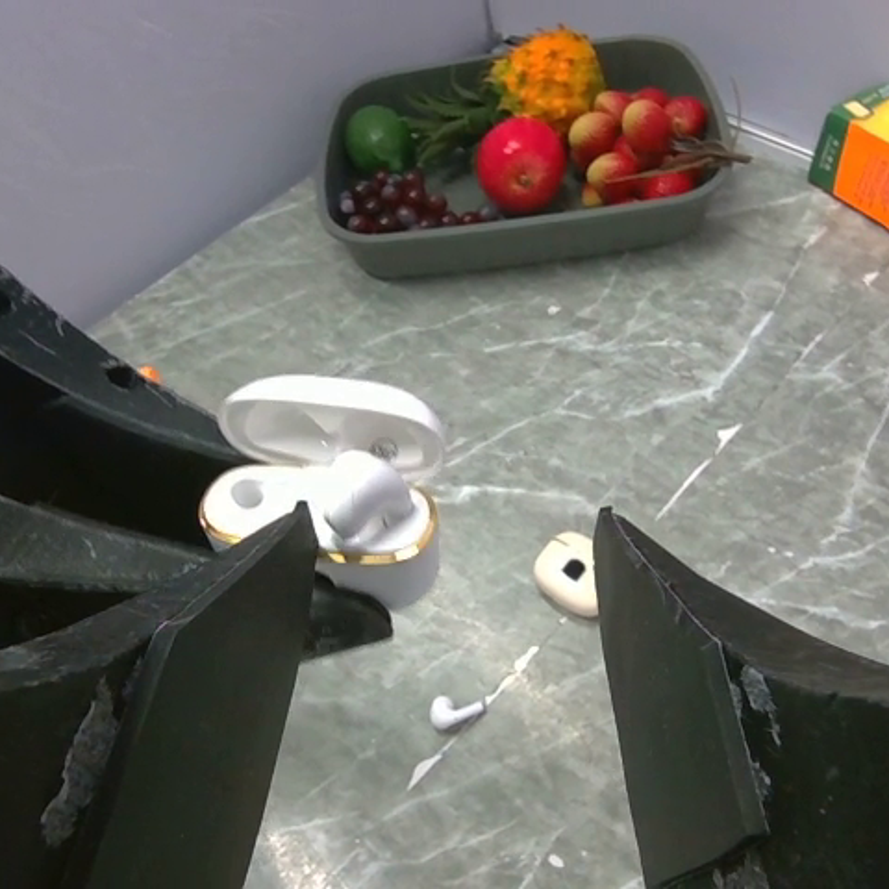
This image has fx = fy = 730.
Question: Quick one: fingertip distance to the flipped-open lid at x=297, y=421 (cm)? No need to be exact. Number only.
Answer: 4

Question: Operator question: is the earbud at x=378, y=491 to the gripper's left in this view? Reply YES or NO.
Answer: YES

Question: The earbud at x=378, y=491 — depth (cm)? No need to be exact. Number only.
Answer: 15

